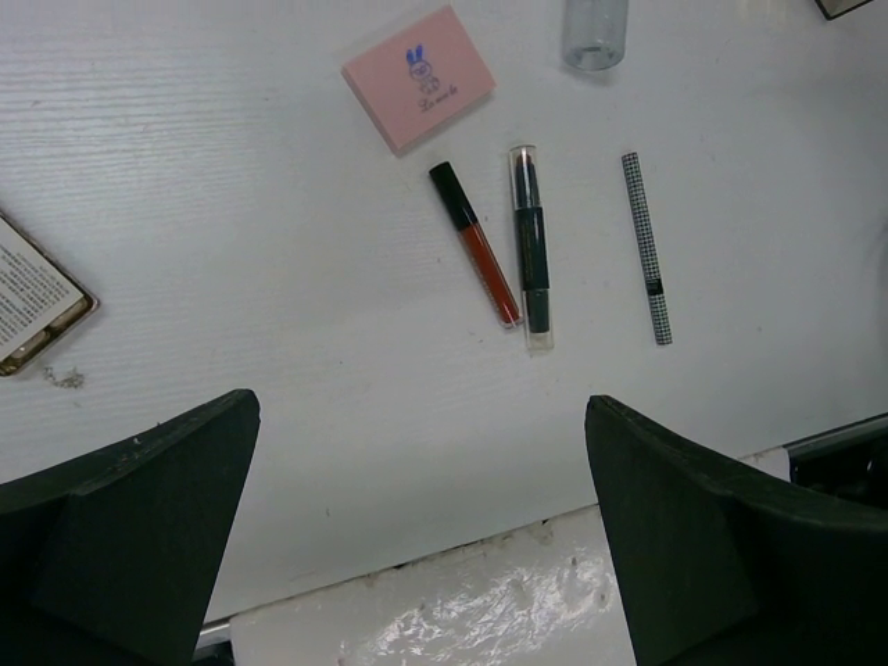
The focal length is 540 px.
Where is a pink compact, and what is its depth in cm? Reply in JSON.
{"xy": [421, 77], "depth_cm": 29.8}
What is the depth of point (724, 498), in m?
0.08
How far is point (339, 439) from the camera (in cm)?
30.0
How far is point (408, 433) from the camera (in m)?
0.31
